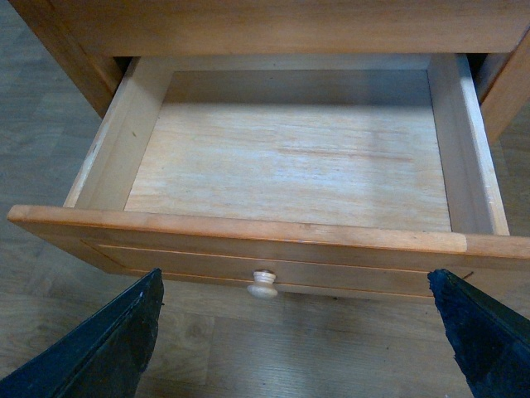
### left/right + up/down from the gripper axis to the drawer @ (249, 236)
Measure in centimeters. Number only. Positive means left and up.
(1.8, -5.4)

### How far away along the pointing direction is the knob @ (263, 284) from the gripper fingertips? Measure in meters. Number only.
0.114

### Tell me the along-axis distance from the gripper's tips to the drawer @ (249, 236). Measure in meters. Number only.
0.096

